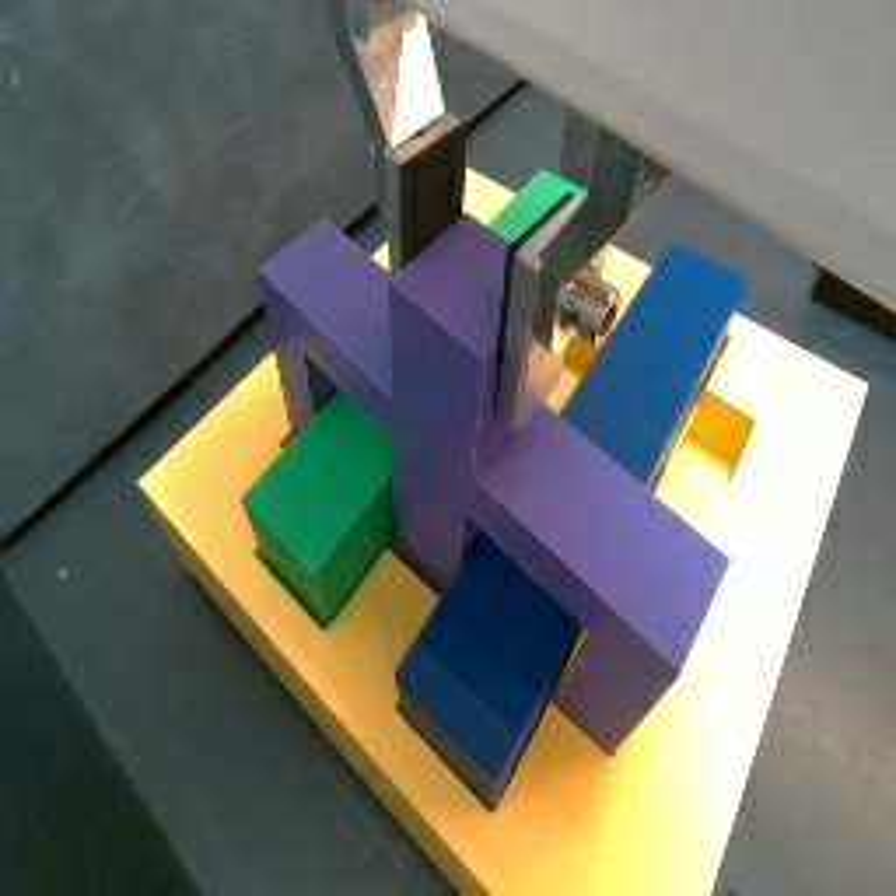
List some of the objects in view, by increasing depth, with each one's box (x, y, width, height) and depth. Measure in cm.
1. blue block: [396, 536, 185, 272], 15.6 cm
2. green block: [245, 392, 151, 234], 18.5 cm
3. blue block: [564, 245, 185, 238], 20.9 cm
4. yellow board: [140, 318, 724, 578], 22.4 cm
5. green block: [490, 172, 94, 73], 27.6 cm

